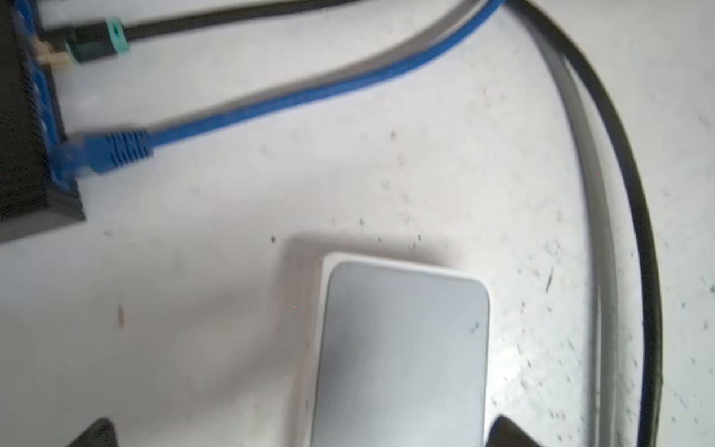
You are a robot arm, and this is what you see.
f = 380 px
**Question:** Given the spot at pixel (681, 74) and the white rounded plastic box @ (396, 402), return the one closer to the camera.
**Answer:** white rounded plastic box @ (396, 402)

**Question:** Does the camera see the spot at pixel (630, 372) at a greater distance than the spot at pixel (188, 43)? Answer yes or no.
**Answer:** Yes.

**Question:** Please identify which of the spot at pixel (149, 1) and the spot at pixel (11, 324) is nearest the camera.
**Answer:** spot at pixel (11, 324)

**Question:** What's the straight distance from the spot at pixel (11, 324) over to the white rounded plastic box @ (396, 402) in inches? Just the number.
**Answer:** 5.9

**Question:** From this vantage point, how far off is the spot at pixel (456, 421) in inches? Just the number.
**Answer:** 6.0

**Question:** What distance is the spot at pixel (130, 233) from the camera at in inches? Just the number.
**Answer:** 5.7

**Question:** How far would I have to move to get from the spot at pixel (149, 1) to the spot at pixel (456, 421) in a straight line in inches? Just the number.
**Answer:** 8.2

